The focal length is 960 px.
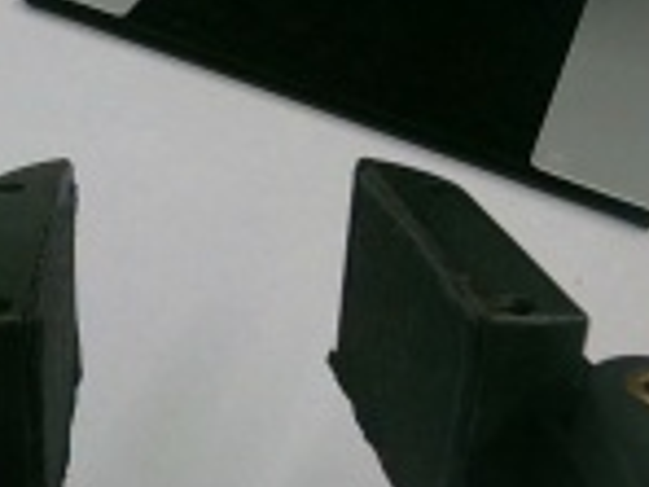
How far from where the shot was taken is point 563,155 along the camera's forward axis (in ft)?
0.763

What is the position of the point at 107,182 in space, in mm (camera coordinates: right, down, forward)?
(-47, -13, 202)

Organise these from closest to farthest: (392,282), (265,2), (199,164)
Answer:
(392,282), (199,164), (265,2)

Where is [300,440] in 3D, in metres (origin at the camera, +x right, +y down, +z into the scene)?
(-0.005, 0.035, 0.168)

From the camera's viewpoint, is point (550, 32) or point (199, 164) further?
point (550, 32)

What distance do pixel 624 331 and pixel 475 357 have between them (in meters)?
0.127

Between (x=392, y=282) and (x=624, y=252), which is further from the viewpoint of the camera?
(x=624, y=252)

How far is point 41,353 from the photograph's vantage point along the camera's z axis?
78 millimetres

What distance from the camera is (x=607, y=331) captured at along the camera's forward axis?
0.201 meters

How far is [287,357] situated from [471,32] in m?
0.115

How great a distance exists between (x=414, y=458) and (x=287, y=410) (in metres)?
0.080

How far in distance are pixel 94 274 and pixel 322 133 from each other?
6.8 centimetres

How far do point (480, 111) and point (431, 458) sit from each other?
155 millimetres

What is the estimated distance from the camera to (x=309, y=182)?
21.4 centimetres

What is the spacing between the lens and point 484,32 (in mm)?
256

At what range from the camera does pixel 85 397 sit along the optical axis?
0.165 m

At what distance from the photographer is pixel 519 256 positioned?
9.4 cm

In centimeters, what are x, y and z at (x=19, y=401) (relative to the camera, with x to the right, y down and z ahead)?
(-2.6, 1.3, 7.7)

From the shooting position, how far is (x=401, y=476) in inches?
3.87

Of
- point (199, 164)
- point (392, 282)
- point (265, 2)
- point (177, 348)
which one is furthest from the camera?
point (265, 2)

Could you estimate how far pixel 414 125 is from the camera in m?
0.228

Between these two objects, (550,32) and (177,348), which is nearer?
(177,348)
